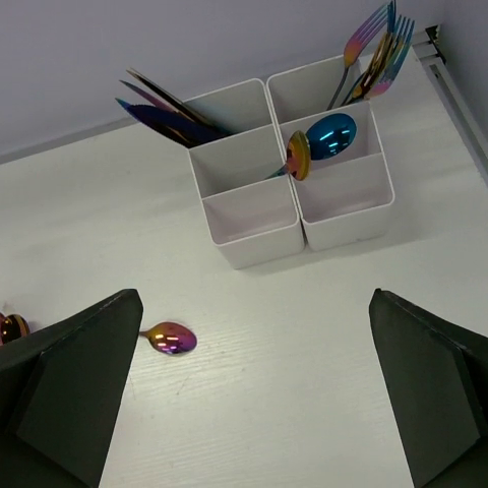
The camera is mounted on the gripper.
* **the white organizer tray seen at (343, 203) observed depth:** 465 mm.
* **the white organizer tray seen at (343, 203) measured width:** 195 mm.
* **the thin iridescent utensil seen at (372, 25) depth (from camera):** 371 mm.
